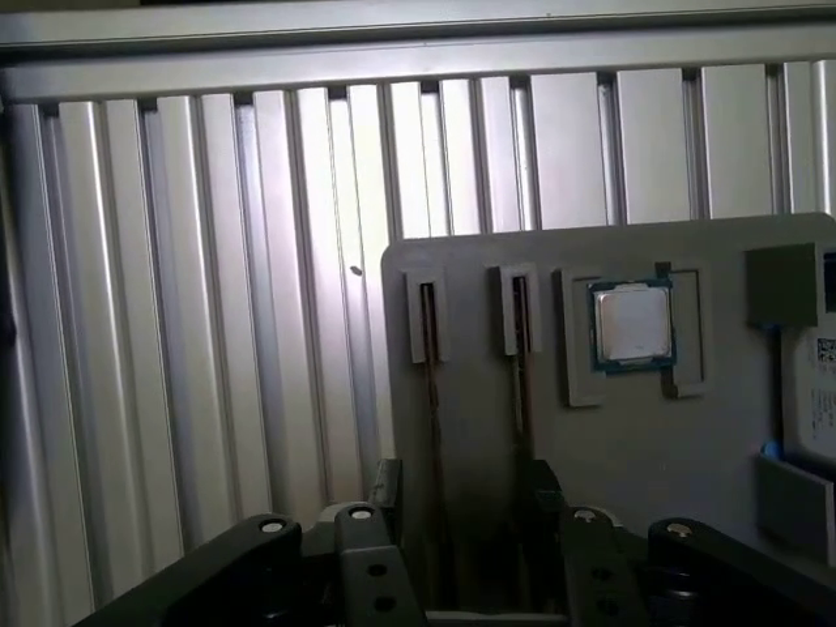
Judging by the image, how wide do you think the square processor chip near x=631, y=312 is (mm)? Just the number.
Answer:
34
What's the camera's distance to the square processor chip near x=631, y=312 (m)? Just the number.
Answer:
0.213
